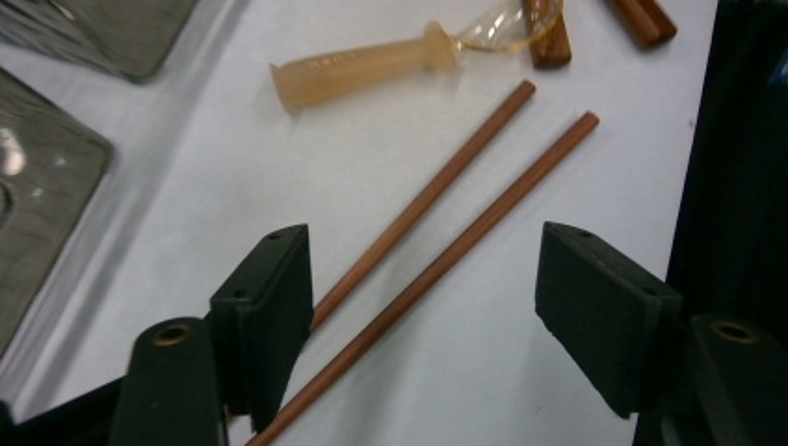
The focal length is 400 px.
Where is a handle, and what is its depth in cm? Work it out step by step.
Location: (320, 77)
Opposite edges: (278, 89), (452, 43)
Size in the image = sqrt((452 - 278)**2 + (89 - 43)**2) = 180 px
Actual size ~ 8.4 cm
Depth = focal length * actual size / size in the image = 400 * 8.4 / 180 = 18.7 cm
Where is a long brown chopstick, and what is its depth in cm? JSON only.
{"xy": [359, 346], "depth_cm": 15.5}
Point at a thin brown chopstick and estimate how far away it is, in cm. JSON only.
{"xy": [517, 97], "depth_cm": 17.9}
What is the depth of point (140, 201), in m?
0.17
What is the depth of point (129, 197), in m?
0.17
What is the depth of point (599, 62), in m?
0.19
